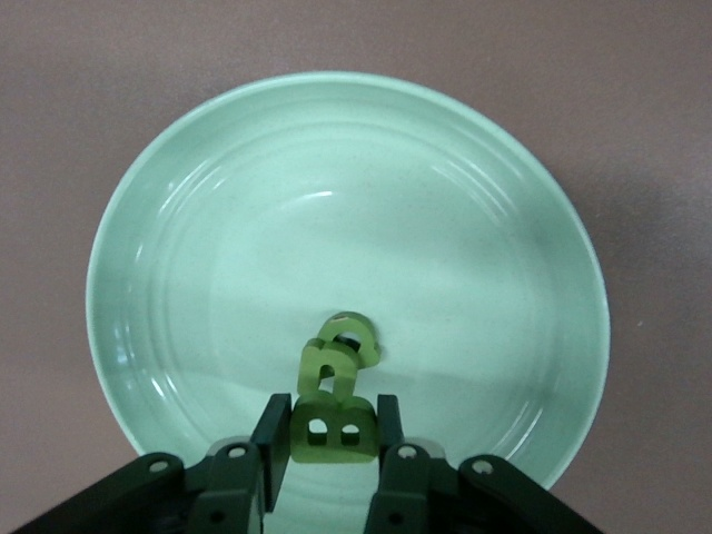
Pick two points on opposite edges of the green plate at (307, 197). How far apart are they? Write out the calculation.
Actual span ~ 18.6 cm
Opposite edges: (91, 256), (603, 289)
Span in pixels = sqrt((603 - 91)**2 + (289 - 256)**2) = 513 px
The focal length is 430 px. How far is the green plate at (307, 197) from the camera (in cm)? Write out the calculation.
Depth = focal length * actual span / span in pixels = 430 * 18.6 / 513 = 15.6 cm
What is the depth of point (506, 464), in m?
0.11
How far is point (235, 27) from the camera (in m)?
0.16
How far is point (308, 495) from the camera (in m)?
0.20
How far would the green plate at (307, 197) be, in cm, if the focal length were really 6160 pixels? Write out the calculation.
Depth = focal length * actual span / span in pixels = 6160 * 18.6 / 513 = 223.3 cm
